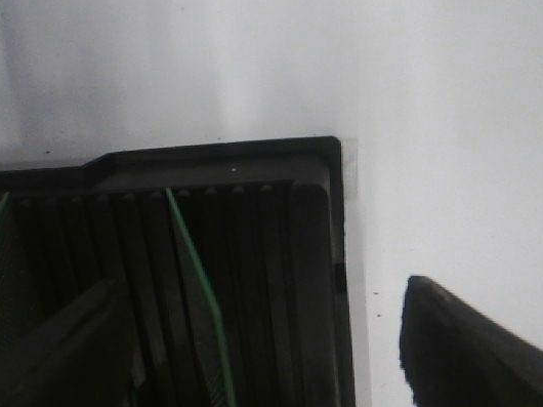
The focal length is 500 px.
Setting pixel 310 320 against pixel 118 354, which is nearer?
pixel 118 354

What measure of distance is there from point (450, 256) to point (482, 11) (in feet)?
0.291

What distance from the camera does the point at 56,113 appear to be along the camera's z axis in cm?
19.5

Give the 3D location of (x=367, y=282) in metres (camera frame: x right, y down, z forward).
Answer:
(0.038, 0.031, 0.202)

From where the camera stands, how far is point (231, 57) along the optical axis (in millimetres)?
186

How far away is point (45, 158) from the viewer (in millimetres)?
199

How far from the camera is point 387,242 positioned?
0.649ft

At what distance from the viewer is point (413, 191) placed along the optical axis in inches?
7.58

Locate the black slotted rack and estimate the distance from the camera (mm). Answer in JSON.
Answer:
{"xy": [320, 280], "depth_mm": 166}

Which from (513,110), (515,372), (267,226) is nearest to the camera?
(515,372)

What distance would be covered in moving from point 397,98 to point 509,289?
3.37 inches

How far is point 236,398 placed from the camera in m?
0.182

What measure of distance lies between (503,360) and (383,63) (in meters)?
0.124

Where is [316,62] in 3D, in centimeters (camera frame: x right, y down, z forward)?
(1.6, -5.1, 18.4)

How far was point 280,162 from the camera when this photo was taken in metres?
0.179

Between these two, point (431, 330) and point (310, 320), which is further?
point (310, 320)

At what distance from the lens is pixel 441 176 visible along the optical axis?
190 mm

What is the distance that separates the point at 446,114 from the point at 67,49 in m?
0.143
